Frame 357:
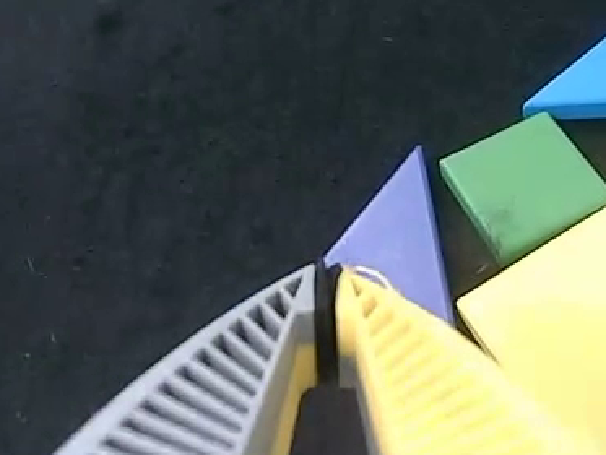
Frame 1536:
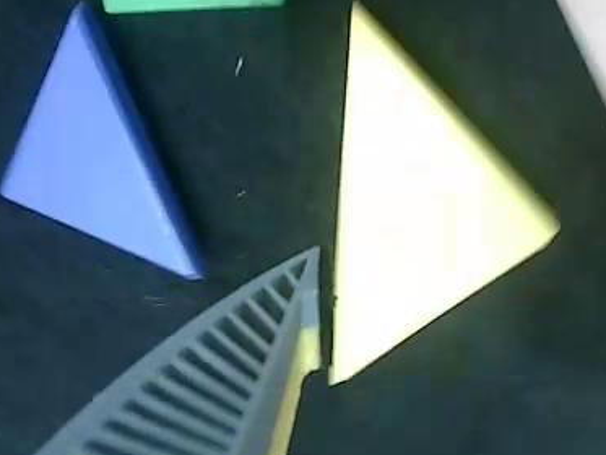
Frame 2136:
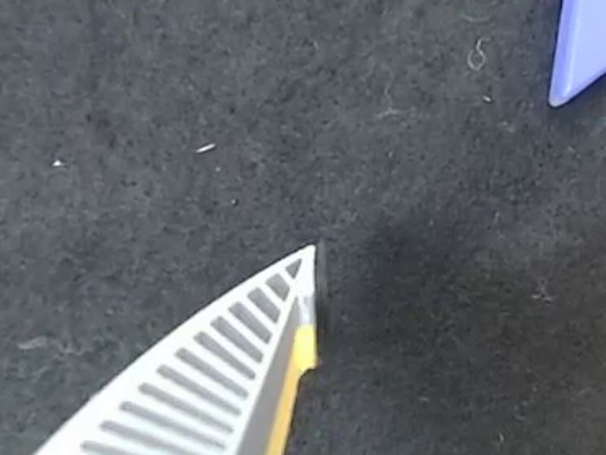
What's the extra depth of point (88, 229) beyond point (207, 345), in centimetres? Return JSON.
{"answer_cm": 4}
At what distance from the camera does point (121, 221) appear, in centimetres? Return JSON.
{"answer_cm": 14}
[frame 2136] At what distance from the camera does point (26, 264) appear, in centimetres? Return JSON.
{"answer_cm": 14}
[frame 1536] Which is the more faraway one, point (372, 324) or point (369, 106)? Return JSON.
{"answer": "point (372, 324)"}
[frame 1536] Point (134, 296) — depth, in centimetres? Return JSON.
{"answer_cm": 19}
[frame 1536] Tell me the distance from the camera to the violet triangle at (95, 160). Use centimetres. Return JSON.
{"answer_cm": 16}
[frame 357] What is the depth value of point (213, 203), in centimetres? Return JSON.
{"answer_cm": 23}
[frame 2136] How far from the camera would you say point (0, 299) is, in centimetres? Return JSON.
{"answer_cm": 15}
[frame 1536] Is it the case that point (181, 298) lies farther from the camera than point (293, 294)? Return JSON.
{"answer": true}
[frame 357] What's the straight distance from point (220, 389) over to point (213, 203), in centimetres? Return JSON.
{"answer_cm": 13}
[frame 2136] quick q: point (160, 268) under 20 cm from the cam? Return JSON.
{"answer": true}
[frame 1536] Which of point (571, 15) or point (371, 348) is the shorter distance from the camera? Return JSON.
{"answer": "point (571, 15)"}
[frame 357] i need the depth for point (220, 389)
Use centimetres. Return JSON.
{"answer_cm": 10}
